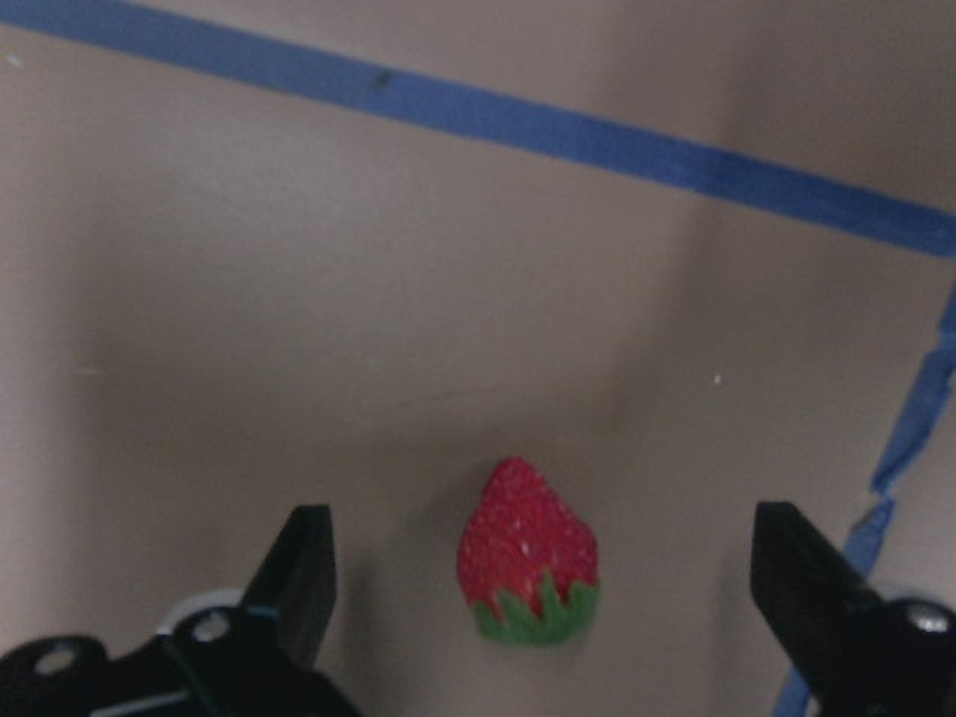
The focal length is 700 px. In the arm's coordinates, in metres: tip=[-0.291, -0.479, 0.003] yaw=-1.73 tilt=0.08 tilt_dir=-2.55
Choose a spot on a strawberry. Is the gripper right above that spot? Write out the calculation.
Strawberry: at (526, 548)
Going straight down, the gripper lands at: (540, 525)
Offset right in the picture ≈ -0.004 m
Offset up in the picture ≈ 0.001 m
Picture right, in the arm's axes = (cos(yaw), sin(yaw)) = (cos(-1.73), sin(-1.73)) = (-0.159, -0.987)
Picture up, in the arm's axes = (-sin(yaw), cos(yaw)) = (0.987, -0.159)
Move = offset right × picture right + offset up × picture up = -0.004 × (-0.159, -0.987) + 0.001 × (0.987, -0.159) = (0.002, 0.004) m
Goal = tip + move = (-0.291, -0.479) + (0.002, 0.004) = (-0.289, -0.475) m
Length of the move = √(0.002² + 0.004²) = 0.004 m
Lined up (within 0.02 m)? 0.004 < 0.02, so yes
